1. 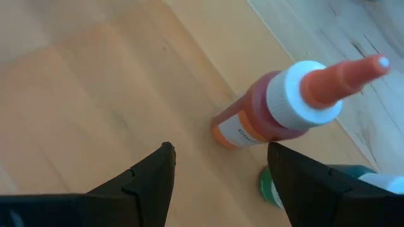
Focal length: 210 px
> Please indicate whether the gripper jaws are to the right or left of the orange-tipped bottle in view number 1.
left
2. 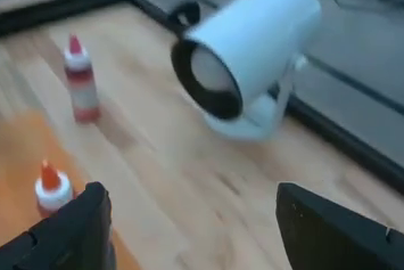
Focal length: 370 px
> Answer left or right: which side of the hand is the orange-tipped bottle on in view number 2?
left
